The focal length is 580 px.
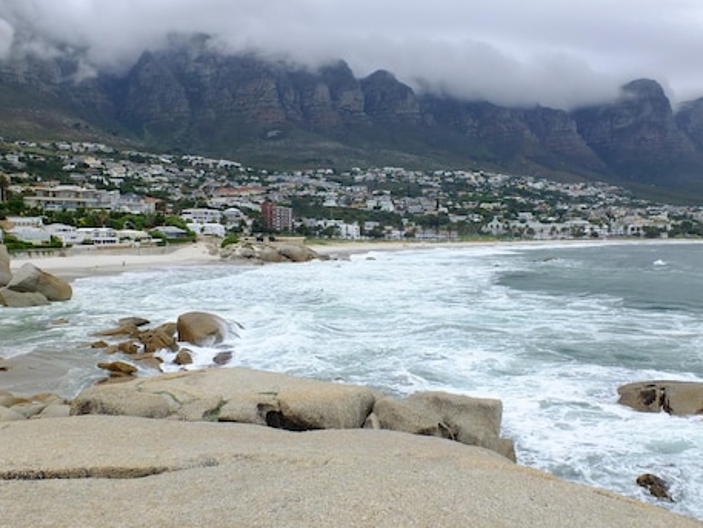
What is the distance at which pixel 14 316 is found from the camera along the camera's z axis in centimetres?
2639

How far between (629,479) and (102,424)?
846 cm

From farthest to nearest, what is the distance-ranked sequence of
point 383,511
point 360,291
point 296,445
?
point 360,291 → point 296,445 → point 383,511

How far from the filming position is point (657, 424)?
12.5 m

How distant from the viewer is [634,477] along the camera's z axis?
384 inches

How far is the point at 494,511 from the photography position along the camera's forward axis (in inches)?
207

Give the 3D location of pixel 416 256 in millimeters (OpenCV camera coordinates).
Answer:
(8645, -933, 78656)

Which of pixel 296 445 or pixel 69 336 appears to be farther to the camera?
pixel 69 336

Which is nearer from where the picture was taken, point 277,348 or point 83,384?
point 83,384

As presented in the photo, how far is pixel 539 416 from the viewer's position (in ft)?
42.5

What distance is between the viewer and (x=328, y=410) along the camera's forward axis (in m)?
9.65

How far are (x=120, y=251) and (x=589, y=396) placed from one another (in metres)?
56.6

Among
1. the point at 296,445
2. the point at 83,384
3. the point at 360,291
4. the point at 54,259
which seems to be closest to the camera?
the point at 296,445

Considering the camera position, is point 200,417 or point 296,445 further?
point 200,417

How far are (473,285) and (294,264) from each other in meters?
25.9

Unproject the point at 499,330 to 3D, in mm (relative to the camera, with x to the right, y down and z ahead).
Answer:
(5964, 2702, 23635)

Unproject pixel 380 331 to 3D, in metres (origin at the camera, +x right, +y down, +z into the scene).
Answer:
(1.15, 2.70, 23.05)

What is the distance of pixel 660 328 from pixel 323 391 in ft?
64.9

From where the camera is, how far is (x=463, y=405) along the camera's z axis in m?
10.7

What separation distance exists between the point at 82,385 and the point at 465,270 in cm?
4526

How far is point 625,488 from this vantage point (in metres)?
9.29

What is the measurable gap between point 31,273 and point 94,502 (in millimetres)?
29142

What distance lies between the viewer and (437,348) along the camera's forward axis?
65.1ft
